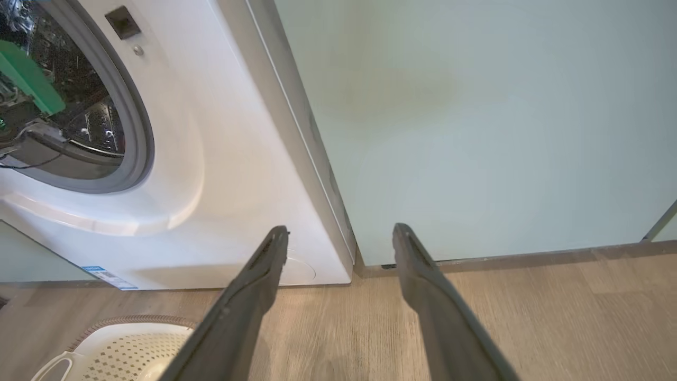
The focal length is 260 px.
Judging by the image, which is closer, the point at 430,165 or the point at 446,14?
the point at 446,14

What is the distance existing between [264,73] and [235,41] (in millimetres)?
32

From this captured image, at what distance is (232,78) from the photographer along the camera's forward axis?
21.5 centimetres

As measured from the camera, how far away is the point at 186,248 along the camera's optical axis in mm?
443

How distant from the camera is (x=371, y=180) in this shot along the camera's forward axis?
11.76 inches

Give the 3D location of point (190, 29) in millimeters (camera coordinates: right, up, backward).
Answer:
(-113, 122, -189)

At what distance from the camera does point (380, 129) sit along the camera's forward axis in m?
0.25

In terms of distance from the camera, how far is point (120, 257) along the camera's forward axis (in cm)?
49.7

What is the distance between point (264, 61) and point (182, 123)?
12.4 cm

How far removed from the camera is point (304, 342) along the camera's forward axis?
1.507ft

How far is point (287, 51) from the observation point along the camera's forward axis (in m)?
0.21

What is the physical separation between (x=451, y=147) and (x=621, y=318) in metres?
0.41

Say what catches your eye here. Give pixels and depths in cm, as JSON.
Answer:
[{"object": "washing machine", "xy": [222, 159], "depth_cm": 28.3}, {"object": "blue-and-white sticker", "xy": [108, 276], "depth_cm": 57.9}]

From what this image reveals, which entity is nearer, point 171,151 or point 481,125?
point 481,125

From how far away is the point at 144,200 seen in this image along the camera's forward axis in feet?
1.24

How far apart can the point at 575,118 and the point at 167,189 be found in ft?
1.57

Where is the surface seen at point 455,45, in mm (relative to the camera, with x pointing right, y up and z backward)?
(89, 110, -193)

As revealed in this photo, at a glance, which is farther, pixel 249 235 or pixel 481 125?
pixel 249 235
